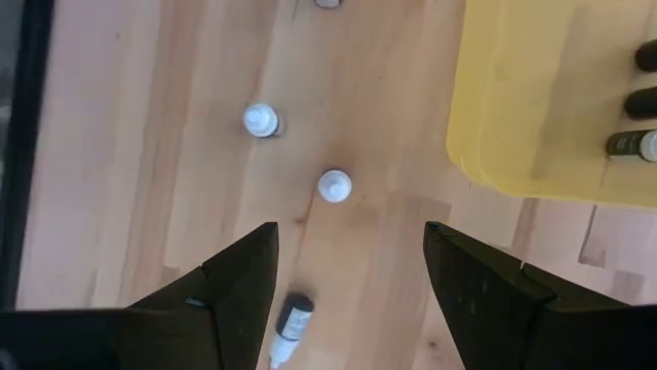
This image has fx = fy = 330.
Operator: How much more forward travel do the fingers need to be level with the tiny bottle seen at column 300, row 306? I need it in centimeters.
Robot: 7.2 cm or so.
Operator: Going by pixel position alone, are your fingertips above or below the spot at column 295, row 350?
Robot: The fingertips appear above the spot at column 295, row 350 in the image.
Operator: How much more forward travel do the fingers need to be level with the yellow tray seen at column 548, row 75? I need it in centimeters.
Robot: 12.0 cm or so.
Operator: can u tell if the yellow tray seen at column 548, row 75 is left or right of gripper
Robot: Right.
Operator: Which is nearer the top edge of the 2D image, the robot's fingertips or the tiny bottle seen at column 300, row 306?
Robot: The robot's fingertips are closer to the top edge than the tiny bottle seen at column 300, row 306.
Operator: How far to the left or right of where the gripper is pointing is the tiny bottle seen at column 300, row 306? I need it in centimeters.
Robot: My estimate is 2.7 cm left.
